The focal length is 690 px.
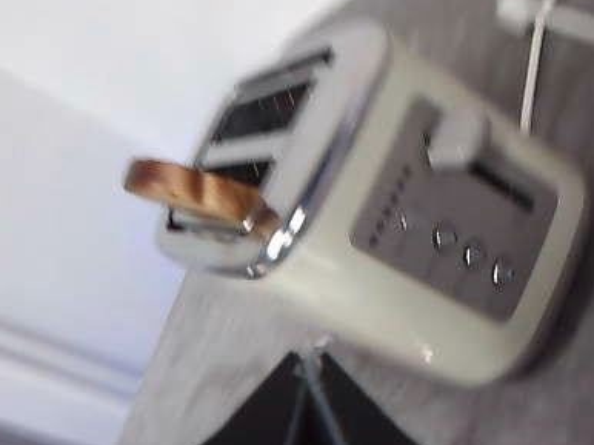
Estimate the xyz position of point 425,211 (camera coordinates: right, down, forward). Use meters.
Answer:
(0.062, -0.005, 0.333)

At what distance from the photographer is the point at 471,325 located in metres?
0.353

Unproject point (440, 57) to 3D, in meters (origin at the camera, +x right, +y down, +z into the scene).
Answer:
(0.136, -0.155, 0.652)

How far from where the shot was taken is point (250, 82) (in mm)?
479

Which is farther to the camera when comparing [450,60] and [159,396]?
[159,396]

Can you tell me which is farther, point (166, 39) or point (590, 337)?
point (166, 39)

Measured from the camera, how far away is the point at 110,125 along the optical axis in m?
1.508

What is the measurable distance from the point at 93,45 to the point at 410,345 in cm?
109.2

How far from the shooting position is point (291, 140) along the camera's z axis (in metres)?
0.353

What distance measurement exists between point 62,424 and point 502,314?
4.146ft

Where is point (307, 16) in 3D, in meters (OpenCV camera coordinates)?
(0.015, -0.309, 1.043)

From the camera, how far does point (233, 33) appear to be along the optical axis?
1132 mm

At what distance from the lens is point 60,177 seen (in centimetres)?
145.2

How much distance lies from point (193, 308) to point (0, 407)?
0.694 metres

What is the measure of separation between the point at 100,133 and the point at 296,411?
4.817 ft

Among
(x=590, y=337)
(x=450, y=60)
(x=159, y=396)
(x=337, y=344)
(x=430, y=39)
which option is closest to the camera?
(x=590, y=337)

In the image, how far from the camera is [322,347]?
0.596 metres

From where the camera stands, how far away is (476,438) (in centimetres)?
40.1

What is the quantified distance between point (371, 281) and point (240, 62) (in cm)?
93.3

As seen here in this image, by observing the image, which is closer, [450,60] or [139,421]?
[450,60]

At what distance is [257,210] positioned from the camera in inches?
13.52

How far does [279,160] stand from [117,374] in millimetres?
1226

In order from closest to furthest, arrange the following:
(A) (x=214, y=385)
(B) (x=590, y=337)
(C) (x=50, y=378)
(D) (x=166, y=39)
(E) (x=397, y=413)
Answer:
(B) (x=590, y=337) < (E) (x=397, y=413) < (A) (x=214, y=385) < (D) (x=166, y=39) < (C) (x=50, y=378)
